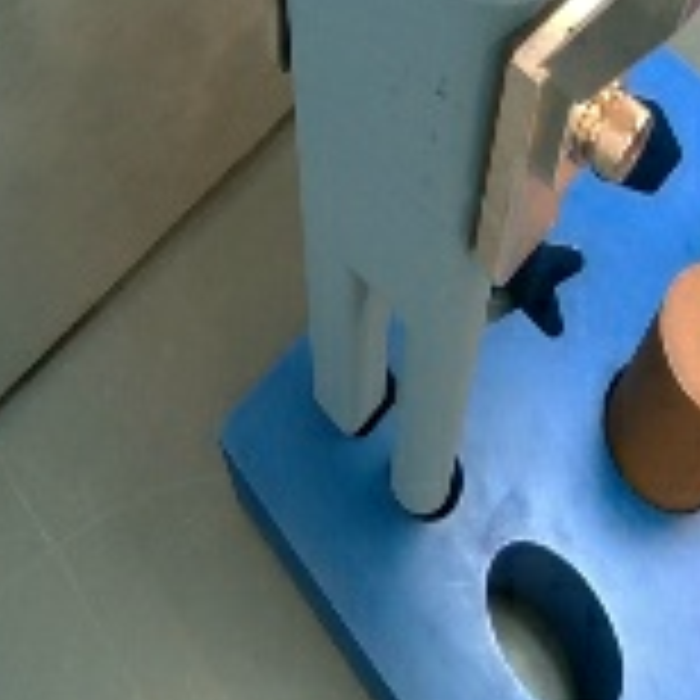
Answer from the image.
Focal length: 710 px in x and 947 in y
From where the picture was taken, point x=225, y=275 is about 13 inches away.
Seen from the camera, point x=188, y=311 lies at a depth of 13 inches.
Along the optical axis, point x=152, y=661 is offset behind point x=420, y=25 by 6 inches.
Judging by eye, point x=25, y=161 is 11 inches from the camera.
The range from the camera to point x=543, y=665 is 10 inches.
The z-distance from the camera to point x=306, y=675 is 10 inches.
